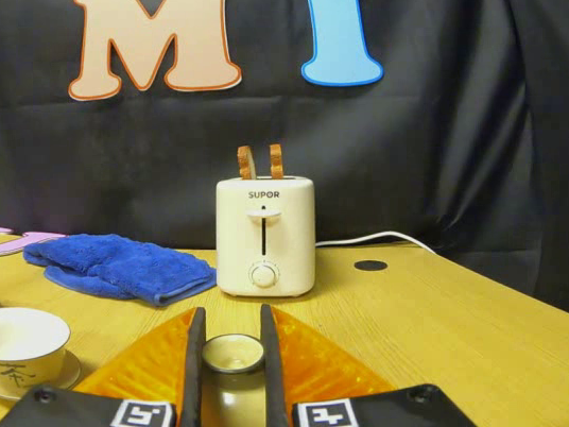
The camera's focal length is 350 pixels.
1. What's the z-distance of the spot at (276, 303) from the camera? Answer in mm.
approx. 460 mm
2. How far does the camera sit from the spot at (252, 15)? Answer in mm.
approx. 631 mm
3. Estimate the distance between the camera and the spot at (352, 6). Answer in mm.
approx. 642 mm
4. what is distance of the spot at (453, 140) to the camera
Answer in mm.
approx. 705 mm
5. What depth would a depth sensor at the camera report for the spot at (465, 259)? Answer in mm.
approx. 705 mm
